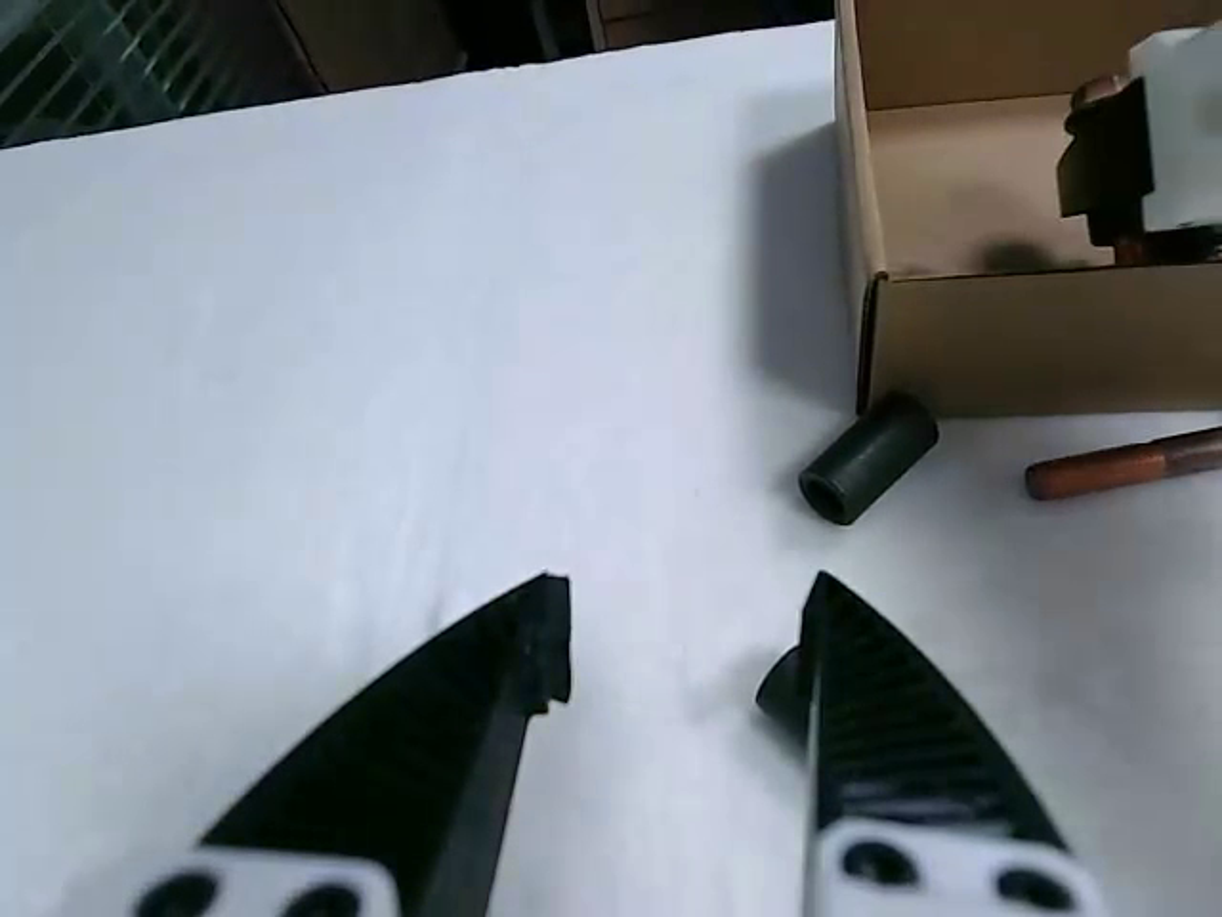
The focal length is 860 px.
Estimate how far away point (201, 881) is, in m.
0.072
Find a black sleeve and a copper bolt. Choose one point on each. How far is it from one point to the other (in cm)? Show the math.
Black sleeve: pixel (869, 461), depth: about 21.0 cm
Copper bolt: pixel (1127, 465), depth: about 20.3 cm
Gap in the image plane: about 5.8 cm
Depth gap = 21.0 - 20.3 = 0.7 cm
Straight-line distance = sqrt(gap in the image plane^2 + depth gap^2) = sqrt(5.8^2 + 0.7^2) = 5.8 cm
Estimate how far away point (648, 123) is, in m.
0.346
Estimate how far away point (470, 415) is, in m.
0.265
